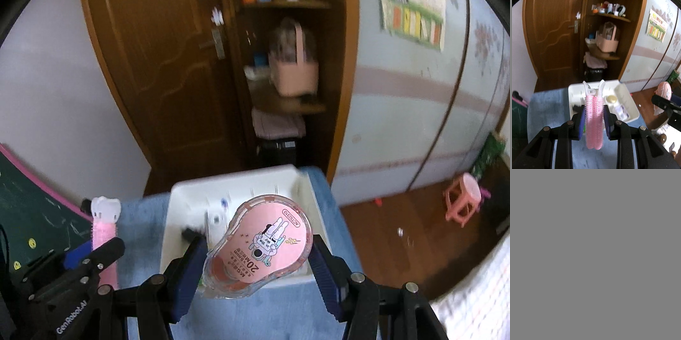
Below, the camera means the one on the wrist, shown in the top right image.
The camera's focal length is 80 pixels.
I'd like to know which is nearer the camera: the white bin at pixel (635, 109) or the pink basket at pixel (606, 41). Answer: white bin
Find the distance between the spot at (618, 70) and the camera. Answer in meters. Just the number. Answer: 0.870
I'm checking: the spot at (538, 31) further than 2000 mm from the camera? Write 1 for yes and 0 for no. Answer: 0
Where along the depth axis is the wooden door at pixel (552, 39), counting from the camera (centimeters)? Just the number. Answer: 87.0
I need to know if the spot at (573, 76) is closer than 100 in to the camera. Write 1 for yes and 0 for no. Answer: 1
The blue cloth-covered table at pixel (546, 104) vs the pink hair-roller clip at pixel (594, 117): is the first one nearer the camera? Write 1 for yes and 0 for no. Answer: 0
